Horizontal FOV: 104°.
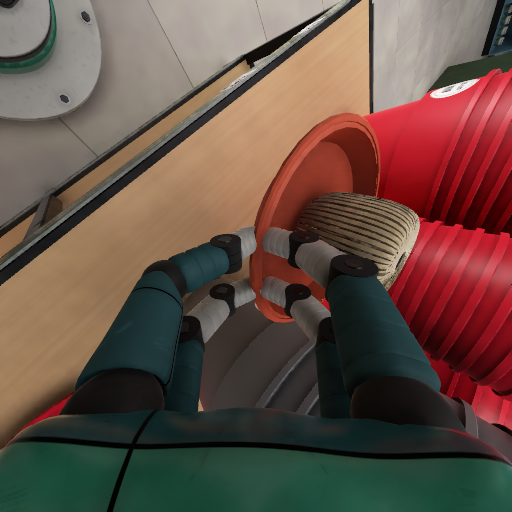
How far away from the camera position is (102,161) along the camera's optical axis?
577 mm

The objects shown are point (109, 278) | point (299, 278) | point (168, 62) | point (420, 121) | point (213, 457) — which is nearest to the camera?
point (213, 457)

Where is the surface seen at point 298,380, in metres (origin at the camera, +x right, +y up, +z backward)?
(0.045, -0.131, -0.210)

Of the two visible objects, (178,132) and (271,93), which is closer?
(178,132)

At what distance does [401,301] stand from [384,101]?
225.1cm

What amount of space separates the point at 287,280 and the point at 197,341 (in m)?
0.11

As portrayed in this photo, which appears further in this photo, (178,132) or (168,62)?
(168,62)

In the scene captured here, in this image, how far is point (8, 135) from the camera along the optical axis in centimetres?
54.5

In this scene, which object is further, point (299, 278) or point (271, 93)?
point (271, 93)

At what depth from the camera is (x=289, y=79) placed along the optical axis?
386 mm

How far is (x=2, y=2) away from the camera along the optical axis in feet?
1.29

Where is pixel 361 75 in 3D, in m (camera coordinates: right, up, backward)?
(0.276, 0.472, -0.522)

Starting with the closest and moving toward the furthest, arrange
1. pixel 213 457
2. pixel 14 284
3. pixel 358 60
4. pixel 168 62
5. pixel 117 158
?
pixel 213 457
pixel 14 284
pixel 358 60
pixel 117 158
pixel 168 62

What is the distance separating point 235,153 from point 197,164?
0.08 metres

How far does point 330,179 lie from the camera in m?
0.17

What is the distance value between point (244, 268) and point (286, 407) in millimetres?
320

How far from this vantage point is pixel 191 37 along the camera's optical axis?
728 mm

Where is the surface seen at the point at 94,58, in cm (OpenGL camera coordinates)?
(-45.9, 56.1, -56.7)

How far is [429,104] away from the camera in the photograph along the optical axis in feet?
1.16

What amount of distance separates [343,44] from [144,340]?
669 millimetres

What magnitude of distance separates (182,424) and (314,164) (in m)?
0.16

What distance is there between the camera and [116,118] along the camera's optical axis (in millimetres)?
673

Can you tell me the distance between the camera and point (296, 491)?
22 millimetres
